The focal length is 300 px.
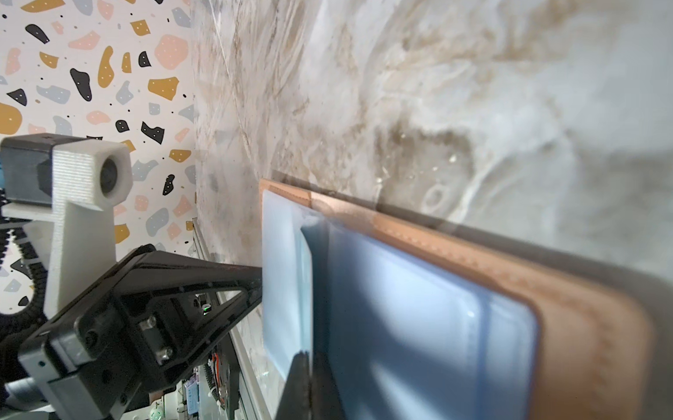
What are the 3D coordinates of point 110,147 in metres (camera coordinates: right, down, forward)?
(-0.117, -0.030, 0.142)

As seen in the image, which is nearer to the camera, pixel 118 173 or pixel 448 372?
pixel 448 372

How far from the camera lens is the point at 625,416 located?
0.159 feet

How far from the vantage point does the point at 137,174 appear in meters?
0.548

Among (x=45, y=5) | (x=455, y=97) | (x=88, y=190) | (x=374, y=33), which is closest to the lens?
(x=455, y=97)

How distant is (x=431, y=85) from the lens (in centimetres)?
7.5

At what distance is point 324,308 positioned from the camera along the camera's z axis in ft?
0.377

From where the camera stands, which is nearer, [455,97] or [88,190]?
[455,97]

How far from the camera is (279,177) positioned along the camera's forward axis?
16.6 centimetres

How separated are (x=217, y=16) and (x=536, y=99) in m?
0.326

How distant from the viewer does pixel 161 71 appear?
0.523 metres

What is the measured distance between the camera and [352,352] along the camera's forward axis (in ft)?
0.335

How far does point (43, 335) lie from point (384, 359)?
15.0 cm

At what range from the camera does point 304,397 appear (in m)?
0.075

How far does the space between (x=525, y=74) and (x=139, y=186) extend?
2.157ft

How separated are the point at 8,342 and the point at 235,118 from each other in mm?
196

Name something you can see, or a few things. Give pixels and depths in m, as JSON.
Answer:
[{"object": "salmon-pink card holder", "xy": [579, 349], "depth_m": 0.052}]

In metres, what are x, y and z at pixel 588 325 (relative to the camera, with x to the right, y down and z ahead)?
(0.039, 0.017, 0.051)
